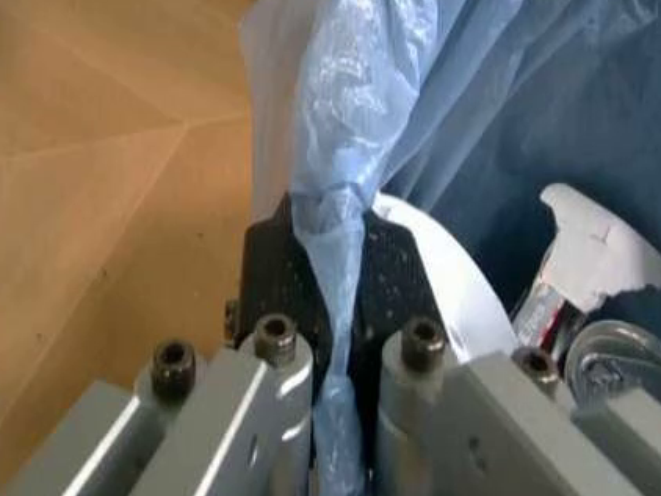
Camera distance of the spot at (375, 268)? -> 113 millimetres
Camera distance of the spot at (8, 412)? -> 372 millimetres
Camera distance of the spot at (5, 432)? -> 366 millimetres
Camera distance of the spot at (445, 33)? -> 155 millimetres
